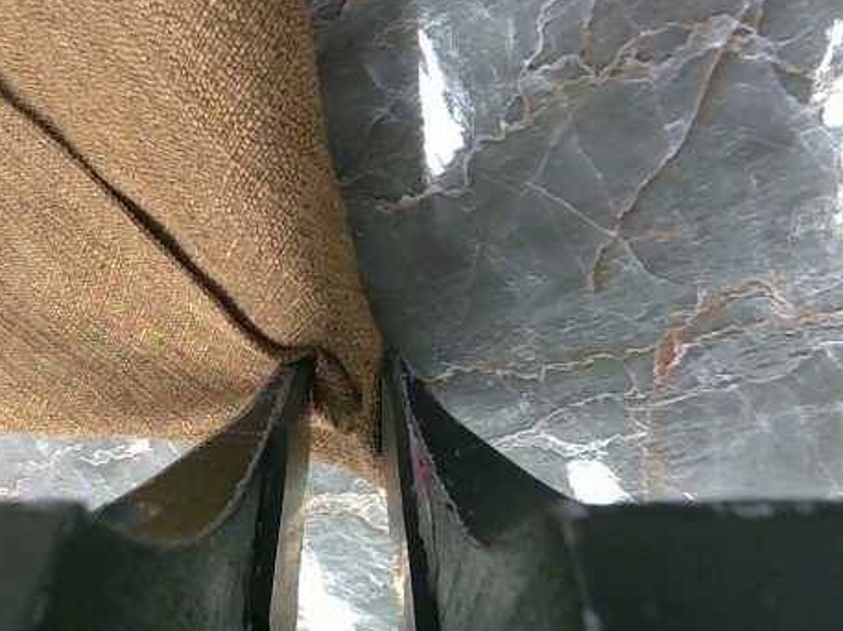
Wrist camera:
Measured along the approach axis, the fingertips are short of the cloth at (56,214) by 3 centimetres.
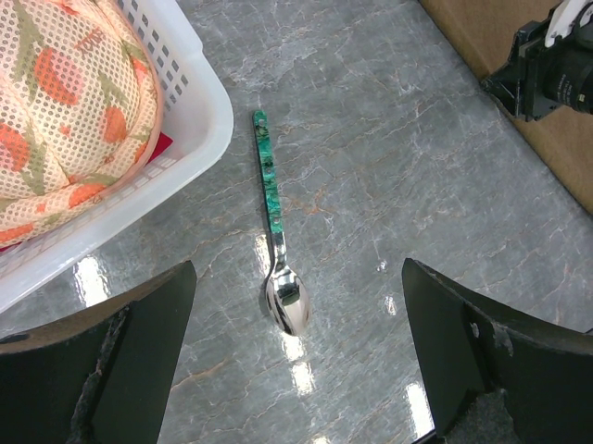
Measured along the approach axis, the fingertips are short of the spoon by 8 centimetres.
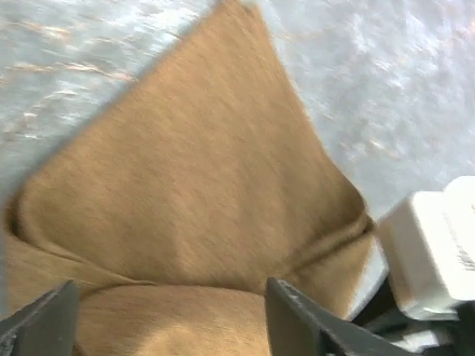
Measured along the approach axis, the fingertips are short of the cloth at (201,189) by 10 centimetres.
